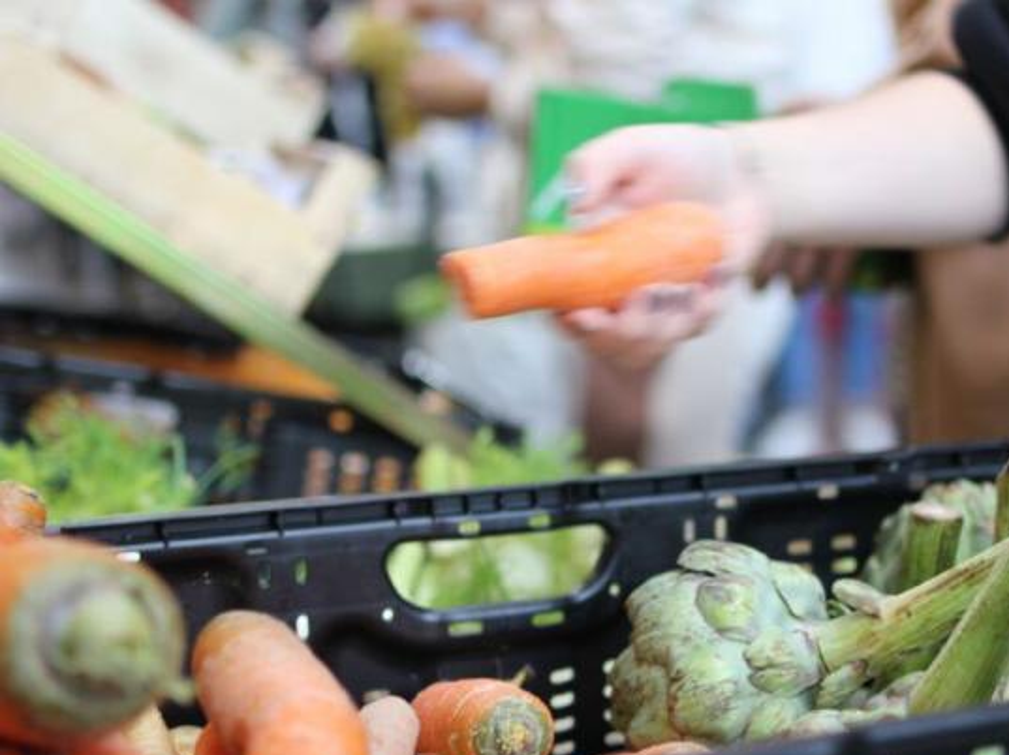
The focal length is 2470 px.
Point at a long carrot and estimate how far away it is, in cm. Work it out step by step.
Position in the image: (590, 263)
Opposite edges: (459, 286), (722, 233)
Size in the image = sqrt((722 - 459)^2 + (286 - 233)^2) = 268 px
Actual size: about 13.7 cm
Distance = focal length * actual size / size in the image = 2470 * 13.7 / 268 = 126.3 cm
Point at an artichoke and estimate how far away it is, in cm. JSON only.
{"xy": [769, 641], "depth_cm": 113.6}
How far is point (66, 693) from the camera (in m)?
0.896
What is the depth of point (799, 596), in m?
1.168
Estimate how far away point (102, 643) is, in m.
0.884
